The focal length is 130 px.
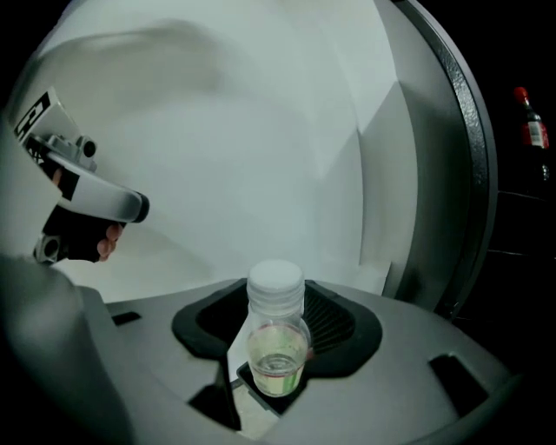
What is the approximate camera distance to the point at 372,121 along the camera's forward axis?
0.327m

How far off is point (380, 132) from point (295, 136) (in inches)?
11.31

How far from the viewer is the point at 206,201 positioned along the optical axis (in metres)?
0.237

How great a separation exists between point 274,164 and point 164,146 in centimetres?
25.2

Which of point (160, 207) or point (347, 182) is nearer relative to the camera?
point (160, 207)

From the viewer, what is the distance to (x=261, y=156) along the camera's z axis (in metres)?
0.306

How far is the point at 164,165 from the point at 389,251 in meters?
0.666

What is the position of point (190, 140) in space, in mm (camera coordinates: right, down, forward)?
(-162, -146, 198)

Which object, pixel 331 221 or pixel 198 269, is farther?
pixel 331 221

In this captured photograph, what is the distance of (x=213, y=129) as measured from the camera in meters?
0.221

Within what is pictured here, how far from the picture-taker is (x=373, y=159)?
0.366 metres

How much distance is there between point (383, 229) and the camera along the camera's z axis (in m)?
0.388

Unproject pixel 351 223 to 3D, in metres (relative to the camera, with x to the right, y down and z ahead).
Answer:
(0.250, 0.018, 0.410)

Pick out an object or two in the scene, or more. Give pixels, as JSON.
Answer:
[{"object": "white cap", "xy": [276, 282]}, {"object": "small clear bottle", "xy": [276, 343]}, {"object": "red-capped bottle", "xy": [532, 122]}]

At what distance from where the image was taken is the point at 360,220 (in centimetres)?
38.5

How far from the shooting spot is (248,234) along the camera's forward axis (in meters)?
0.307

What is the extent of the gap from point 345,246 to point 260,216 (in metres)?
0.327

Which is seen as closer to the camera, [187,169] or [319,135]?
[187,169]
